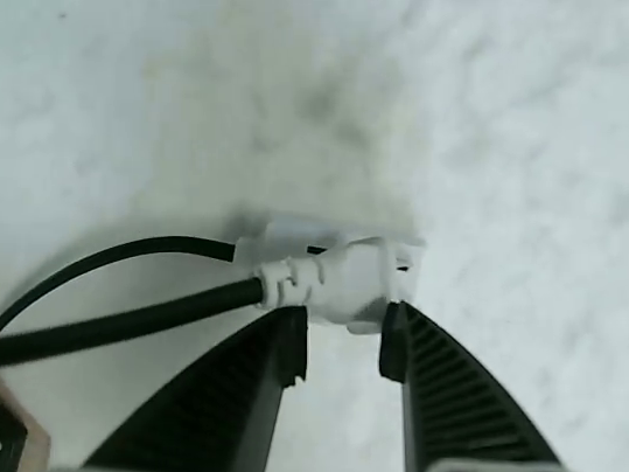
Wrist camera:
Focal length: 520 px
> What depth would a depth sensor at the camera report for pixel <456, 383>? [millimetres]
102 mm
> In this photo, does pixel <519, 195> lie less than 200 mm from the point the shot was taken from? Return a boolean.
true
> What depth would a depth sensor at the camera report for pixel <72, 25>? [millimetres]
170 mm
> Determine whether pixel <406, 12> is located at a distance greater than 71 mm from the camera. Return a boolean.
true
